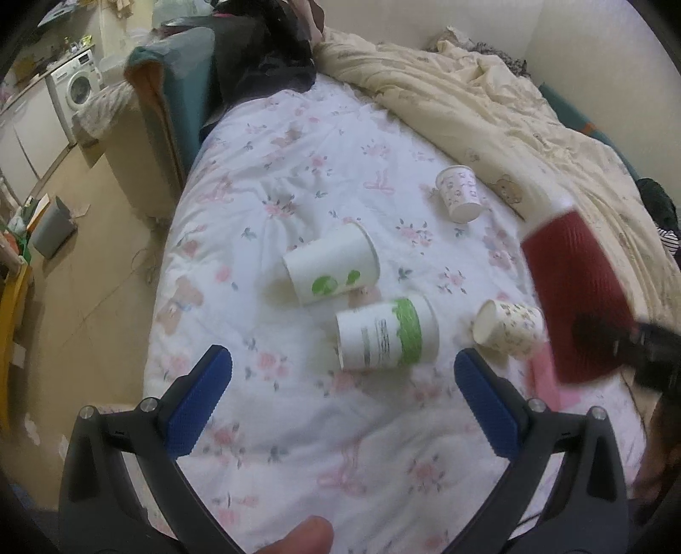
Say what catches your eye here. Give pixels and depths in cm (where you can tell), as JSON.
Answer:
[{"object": "leaf-print cup", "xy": [329, 269], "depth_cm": 24.0}, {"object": "floral bedsheet", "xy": [298, 170], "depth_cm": 37.2}, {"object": "small patterned cup", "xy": [508, 327], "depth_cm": 23.7}, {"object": "green-banded cup", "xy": [385, 333], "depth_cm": 21.0}, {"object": "pink box", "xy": [549, 383], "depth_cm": 22.5}, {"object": "washing machine", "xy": [79, 83]}]

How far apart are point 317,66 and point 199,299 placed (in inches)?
32.53

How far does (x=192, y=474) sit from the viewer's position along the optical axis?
152 millimetres

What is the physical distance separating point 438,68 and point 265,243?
1034 millimetres

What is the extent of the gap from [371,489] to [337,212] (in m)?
0.33

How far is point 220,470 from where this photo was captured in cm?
16.8

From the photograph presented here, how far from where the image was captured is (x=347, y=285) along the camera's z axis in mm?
252

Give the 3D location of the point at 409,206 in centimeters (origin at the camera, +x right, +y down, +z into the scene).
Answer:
(10.2, -10.1, 37.8)

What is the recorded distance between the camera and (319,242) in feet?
0.82

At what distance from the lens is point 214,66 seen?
31.8cm

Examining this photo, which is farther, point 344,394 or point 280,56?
point 280,56

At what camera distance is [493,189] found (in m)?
0.43

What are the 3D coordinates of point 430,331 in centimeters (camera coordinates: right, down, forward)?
(7.4, 4.9, 20.9)

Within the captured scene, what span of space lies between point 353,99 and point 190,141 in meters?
0.42

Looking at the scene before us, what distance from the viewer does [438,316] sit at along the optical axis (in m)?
0.29

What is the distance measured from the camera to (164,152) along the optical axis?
1.027 ft

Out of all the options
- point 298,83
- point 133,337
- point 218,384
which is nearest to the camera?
point 218,384

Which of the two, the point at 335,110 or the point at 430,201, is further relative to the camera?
the point at 335,110
